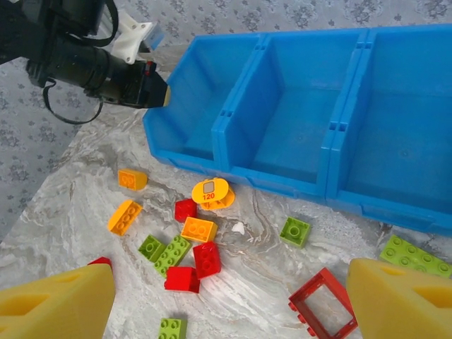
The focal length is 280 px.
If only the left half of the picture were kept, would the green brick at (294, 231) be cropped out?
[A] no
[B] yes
B
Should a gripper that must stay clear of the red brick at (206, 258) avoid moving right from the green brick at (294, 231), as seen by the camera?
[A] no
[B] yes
A
